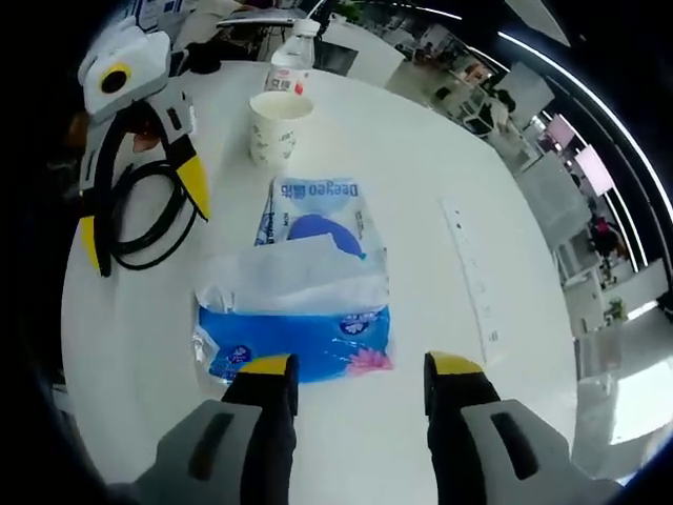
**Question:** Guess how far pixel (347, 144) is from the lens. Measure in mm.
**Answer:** 333 mm.

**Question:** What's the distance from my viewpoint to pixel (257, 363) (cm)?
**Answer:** 9.1 cm.

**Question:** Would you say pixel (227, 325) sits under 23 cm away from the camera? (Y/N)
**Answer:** Y.

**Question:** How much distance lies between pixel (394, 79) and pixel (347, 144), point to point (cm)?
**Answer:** 386.8 cm.

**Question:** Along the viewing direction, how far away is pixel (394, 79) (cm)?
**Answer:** 289.4 cm.

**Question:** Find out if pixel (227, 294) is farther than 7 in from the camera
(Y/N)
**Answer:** N.

